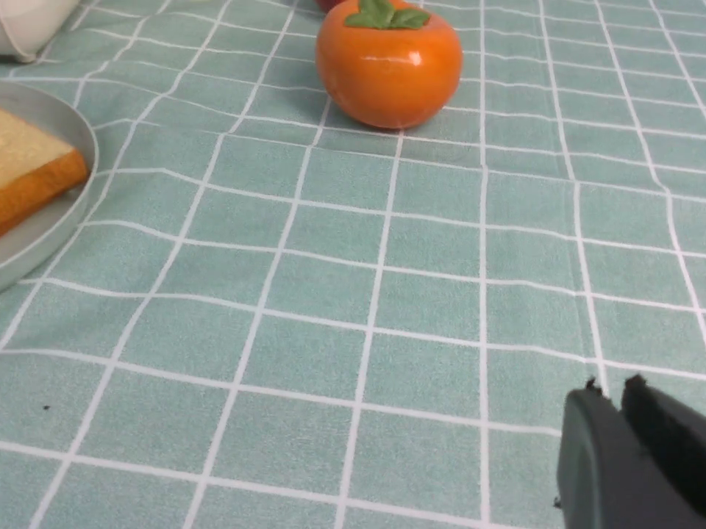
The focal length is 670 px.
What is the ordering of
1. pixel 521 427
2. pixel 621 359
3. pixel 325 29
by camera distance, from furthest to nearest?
pixel 325 29 > pixel 621 359 > pixel 521 427

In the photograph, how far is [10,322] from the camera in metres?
0.272

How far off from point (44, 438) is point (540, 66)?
1.297 feet

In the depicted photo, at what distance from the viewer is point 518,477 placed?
0.233 meters

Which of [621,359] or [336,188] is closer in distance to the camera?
[621,359]

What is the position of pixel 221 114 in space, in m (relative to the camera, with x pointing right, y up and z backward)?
(-0.078, 0.090, -0.401)

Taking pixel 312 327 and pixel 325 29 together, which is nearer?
pixel 312 327

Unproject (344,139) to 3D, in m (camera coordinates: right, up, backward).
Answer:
(-0.005, 0.073, -0.390)

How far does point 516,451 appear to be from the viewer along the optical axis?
24.0 centimetres

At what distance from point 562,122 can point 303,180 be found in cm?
17.6

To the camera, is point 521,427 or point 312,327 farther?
point 312,327

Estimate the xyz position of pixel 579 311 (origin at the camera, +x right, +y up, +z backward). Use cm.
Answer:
(10.1, -2.1, -29.7)

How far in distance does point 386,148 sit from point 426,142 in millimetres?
25

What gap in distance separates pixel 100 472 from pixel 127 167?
0.178 meters

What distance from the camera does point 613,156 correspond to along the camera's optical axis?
1.288 ft

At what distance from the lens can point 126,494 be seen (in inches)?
8.62

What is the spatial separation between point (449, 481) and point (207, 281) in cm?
13.6

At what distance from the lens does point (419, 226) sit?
1.095 ft

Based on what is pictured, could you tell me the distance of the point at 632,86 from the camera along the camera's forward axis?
1.506ft

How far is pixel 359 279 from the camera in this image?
0.996ft

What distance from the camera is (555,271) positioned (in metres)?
0.314

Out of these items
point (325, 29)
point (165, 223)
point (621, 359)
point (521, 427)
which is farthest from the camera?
point (325, 29)

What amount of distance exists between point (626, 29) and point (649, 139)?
0.551 feet
